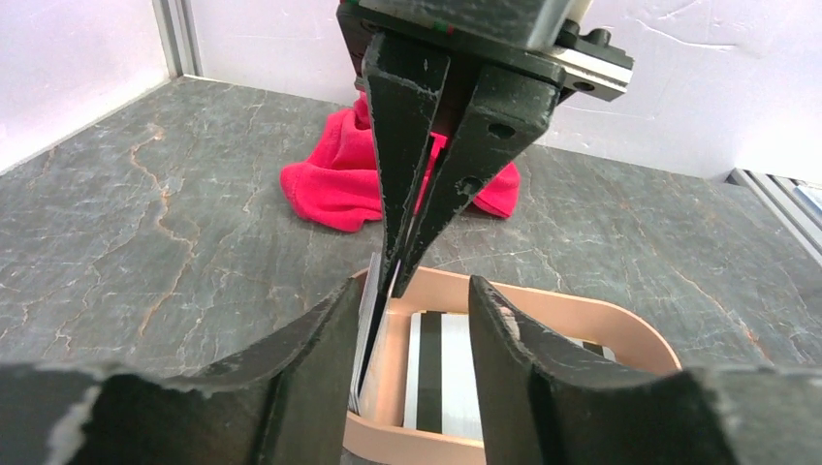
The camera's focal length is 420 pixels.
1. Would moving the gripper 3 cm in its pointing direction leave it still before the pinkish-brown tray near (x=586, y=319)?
yes
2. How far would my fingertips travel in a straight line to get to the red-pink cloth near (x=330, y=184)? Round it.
20 cm
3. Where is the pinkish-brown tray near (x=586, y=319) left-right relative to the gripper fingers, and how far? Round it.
11 cm to the right
